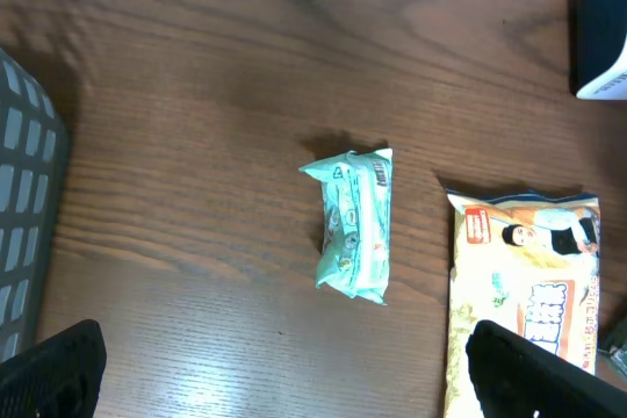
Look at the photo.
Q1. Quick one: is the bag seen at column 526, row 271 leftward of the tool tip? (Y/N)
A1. N

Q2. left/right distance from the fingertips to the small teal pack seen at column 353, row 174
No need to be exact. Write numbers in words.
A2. right by five centimetres

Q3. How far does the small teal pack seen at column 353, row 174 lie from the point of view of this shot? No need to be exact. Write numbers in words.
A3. twenty-eight centimetres

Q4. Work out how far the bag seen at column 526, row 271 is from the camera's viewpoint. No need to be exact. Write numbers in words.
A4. twenty-nine centimetres

